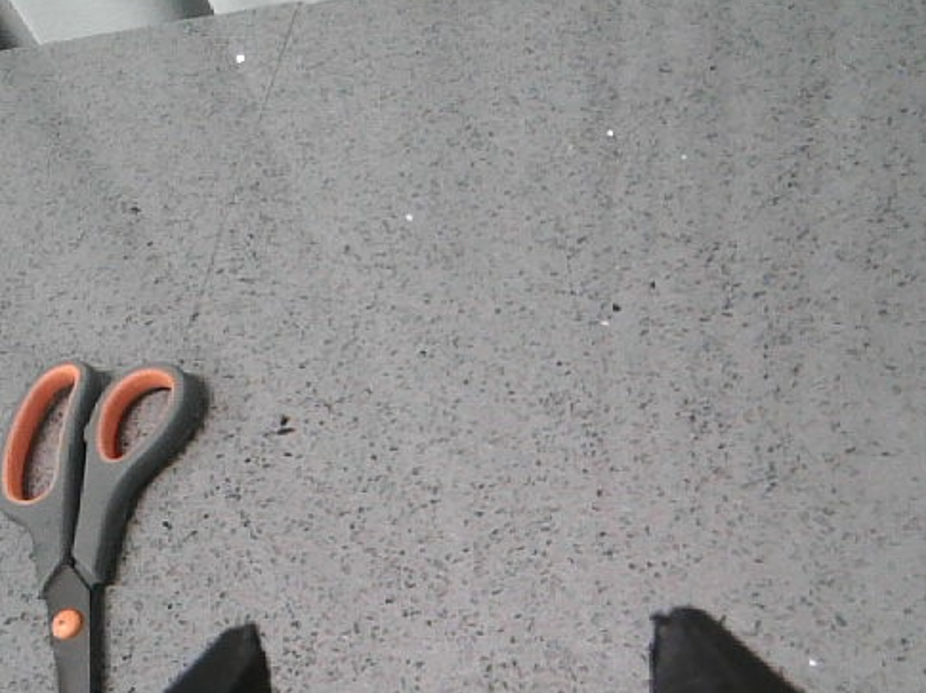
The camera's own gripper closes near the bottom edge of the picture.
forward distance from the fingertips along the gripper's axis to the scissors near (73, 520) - 21.1 cm.
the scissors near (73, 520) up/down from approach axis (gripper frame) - 7.8 cm down.
